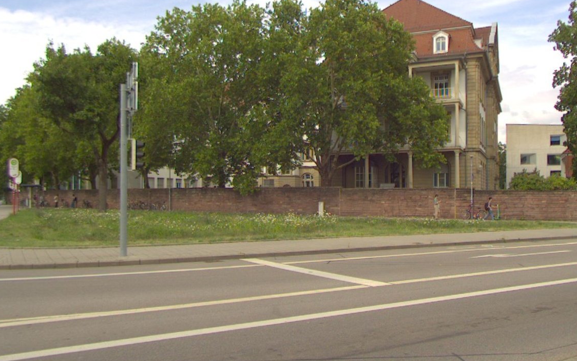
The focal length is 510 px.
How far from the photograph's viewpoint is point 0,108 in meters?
64.6

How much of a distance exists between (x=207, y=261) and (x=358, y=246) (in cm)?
590

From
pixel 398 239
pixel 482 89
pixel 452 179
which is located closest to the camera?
pixel 398 239

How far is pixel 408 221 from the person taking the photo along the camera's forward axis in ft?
89.7

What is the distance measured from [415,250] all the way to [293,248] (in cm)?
381

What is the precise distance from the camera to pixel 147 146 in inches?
1854

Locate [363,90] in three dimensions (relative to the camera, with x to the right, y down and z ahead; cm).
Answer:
(563, -647, 3786)

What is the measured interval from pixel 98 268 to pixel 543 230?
20.3 meters

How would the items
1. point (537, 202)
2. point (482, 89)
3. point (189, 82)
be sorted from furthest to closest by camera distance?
point (482, 89), point (189, 82), point (537, 202)

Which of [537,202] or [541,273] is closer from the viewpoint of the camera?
[541,273]

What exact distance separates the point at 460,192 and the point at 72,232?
95.2 ft

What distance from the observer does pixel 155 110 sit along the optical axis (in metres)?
45.6

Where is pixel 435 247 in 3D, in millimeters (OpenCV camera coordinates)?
(4862, 2141, 16593)

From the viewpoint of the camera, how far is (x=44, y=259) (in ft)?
42.0

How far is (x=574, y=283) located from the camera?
29.2 ft

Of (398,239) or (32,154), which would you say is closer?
(398,239)

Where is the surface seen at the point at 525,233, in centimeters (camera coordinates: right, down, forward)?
(1044, 225, 2190)

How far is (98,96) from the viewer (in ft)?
95.4

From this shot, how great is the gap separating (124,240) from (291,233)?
20.2 feet

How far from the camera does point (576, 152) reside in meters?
61.6

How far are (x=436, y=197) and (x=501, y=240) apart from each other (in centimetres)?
1925

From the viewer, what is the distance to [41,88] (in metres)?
27.8

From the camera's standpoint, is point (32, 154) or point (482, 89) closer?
point (32, 154)
